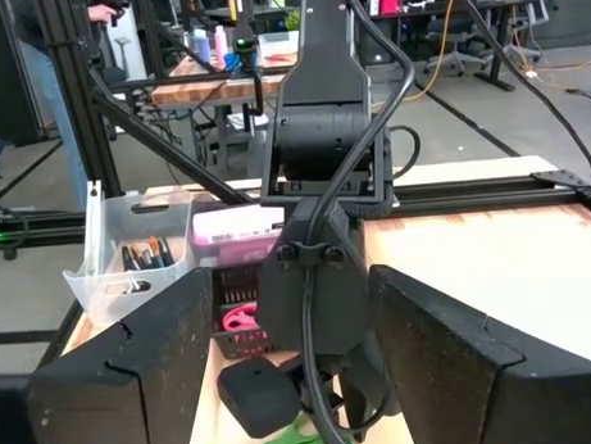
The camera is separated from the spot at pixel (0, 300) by 185cm.
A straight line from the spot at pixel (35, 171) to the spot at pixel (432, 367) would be 376cm long.
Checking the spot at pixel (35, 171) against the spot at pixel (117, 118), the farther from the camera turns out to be the spot at pixel (35, 171).
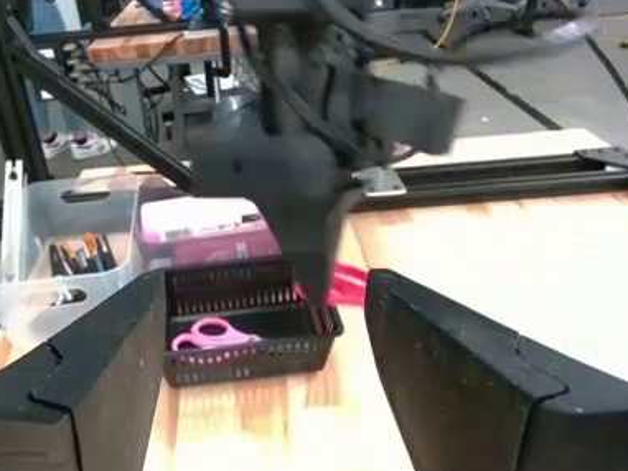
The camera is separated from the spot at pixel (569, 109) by 296cm.
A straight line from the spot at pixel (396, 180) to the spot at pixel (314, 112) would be 43cm long.
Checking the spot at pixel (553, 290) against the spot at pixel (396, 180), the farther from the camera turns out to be the spot at pixel (396, 180).
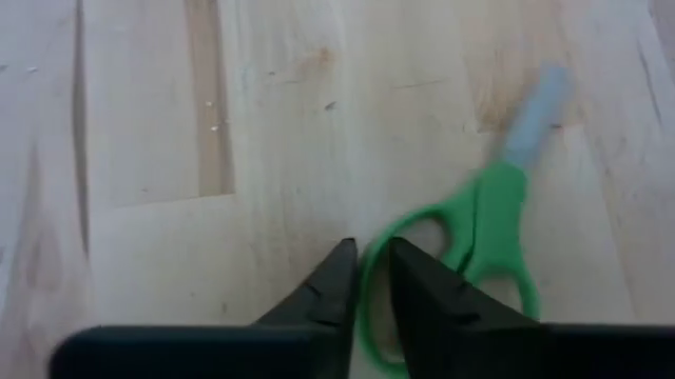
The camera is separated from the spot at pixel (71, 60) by 9cm.
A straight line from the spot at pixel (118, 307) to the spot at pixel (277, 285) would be 4cm long.
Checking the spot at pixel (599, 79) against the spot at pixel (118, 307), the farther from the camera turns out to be the spot at pixel (599, 79).
